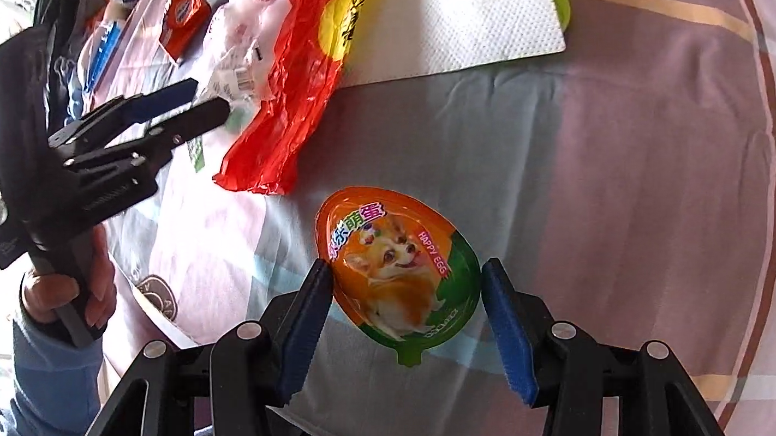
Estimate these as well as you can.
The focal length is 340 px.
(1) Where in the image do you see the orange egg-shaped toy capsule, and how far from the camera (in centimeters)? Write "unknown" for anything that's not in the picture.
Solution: x=399, y=268, 10.4 centimeters
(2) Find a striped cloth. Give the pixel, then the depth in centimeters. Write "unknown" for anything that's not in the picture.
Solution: x=658, y=170, 12.6 centimeters
